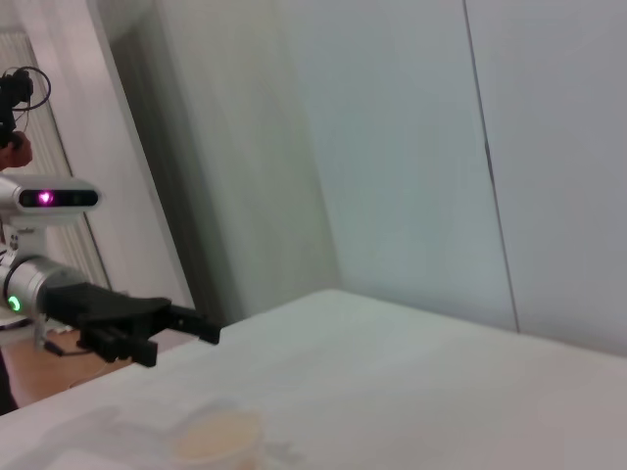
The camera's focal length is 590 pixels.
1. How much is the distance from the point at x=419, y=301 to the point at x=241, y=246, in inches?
40.5
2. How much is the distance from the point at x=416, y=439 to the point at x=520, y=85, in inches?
14.7
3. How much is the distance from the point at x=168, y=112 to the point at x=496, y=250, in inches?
63.1
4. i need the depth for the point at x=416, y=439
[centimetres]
53.5
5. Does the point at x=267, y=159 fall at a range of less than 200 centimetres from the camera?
yes
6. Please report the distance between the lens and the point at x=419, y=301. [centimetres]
88.2
